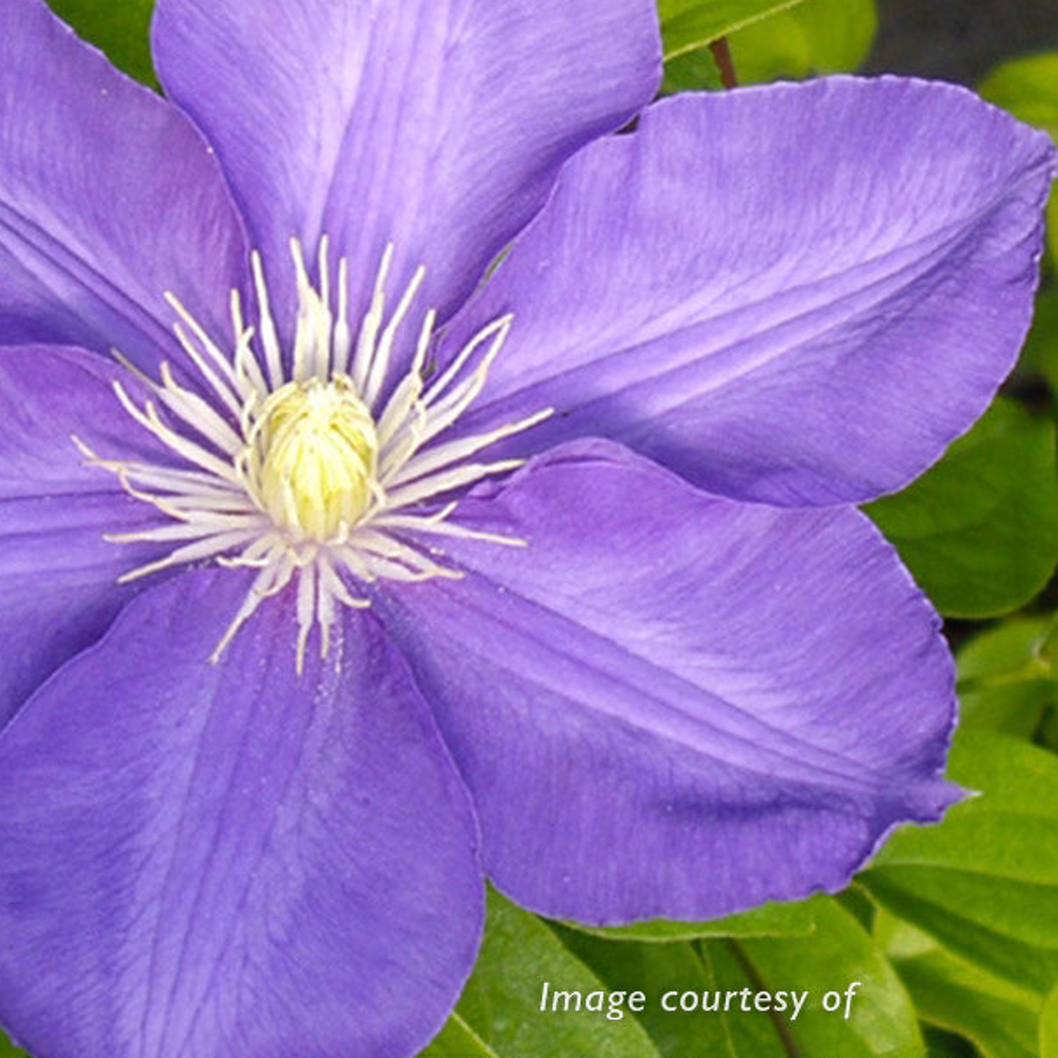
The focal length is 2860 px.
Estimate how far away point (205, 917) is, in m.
0.28
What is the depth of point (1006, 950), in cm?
36.5
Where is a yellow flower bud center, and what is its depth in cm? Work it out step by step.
Location: (315, 457)
Edges: (313, 380), (317, 539)
Span in pixels = √((317 - 313)² + (539 - 380)²) = 159 px
True span ≈ 1.6 cm
Distance = focal length · true span / span in pixels = 2860 · 1.6 / 159 = 28.8 cm
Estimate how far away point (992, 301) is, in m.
0.29
